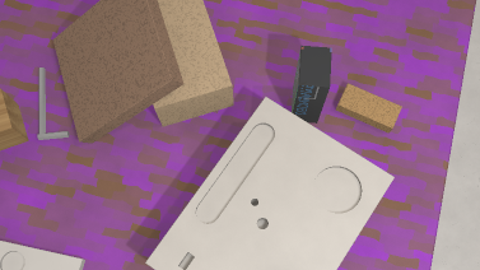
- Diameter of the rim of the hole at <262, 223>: 1.0 cm
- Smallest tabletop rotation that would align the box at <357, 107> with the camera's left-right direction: 26°
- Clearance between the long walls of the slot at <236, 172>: 2.2 cm
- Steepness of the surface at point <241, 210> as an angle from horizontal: 0°
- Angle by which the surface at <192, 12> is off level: 0°
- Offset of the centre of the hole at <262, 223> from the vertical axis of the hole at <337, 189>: 7.4 cm
